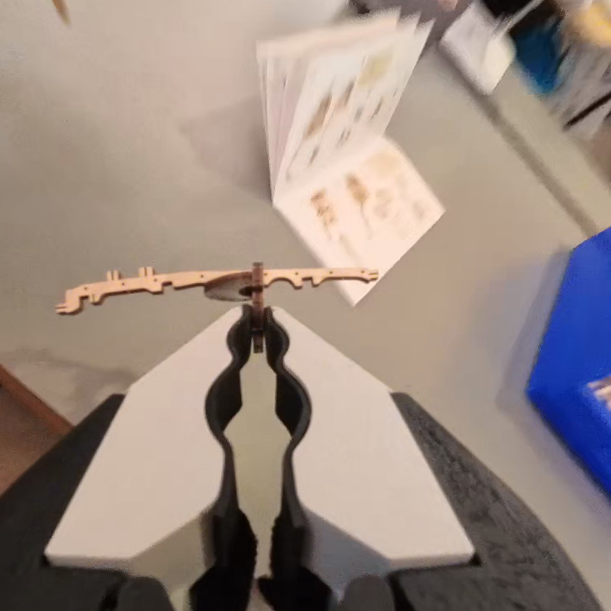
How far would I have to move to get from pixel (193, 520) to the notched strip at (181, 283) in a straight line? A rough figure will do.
103 millimetres.
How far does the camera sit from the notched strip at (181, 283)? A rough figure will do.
154 millimetres.
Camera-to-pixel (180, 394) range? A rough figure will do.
91 millimetres.
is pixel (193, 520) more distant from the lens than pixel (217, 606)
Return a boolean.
False
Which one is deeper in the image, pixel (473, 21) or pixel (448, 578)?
Pixel (473, 21).
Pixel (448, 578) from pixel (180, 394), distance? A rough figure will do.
60 millimetres.
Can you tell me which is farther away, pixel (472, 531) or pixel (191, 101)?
Pixel (191, 101).
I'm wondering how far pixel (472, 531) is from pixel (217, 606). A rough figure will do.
165 millimetres.
